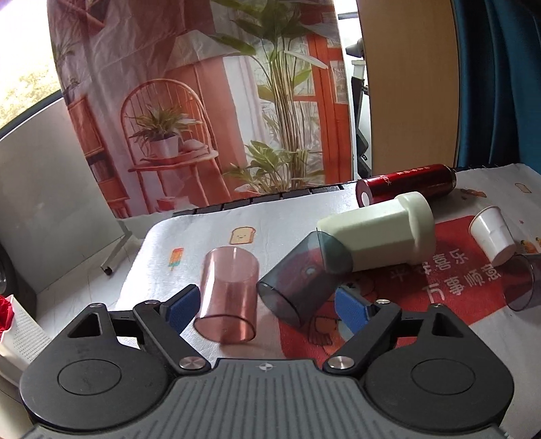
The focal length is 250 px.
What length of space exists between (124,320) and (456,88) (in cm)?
76.8

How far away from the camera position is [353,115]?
2.527ft

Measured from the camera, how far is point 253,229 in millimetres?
412

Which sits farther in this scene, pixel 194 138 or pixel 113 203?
pixel 113 203

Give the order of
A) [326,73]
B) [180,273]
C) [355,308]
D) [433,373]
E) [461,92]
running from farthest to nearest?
[326,73] → [461,92] → [180,273] → [355,308] → [433,373]

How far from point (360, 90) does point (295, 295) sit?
1091 millimetres

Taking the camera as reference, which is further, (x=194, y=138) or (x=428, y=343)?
(x=194, y=138)

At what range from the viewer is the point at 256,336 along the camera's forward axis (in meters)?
0.258

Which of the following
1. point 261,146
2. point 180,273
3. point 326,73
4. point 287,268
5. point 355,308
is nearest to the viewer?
point 355,308

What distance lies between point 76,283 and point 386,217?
159.4 centimetres

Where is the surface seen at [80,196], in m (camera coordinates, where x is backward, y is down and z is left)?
(-1.199, -0.191, 1.101)

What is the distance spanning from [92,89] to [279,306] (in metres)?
1.130

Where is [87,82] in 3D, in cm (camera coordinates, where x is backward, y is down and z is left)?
(-73.9, -62.6, 76.3)

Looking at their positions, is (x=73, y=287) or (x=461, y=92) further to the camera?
(x=73, y=287)

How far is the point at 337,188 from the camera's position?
18.64 inches

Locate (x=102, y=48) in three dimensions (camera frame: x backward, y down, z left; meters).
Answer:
(-0.644, -0.710, 0.647)

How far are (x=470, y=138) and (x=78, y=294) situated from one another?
1805 mm

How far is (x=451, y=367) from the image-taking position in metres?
0.047

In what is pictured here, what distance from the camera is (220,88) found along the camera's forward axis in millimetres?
751

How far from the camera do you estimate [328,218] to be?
0.291 metres

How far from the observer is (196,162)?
952 millimetres

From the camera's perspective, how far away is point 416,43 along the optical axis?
1.485 feet

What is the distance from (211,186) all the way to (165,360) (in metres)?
0.990
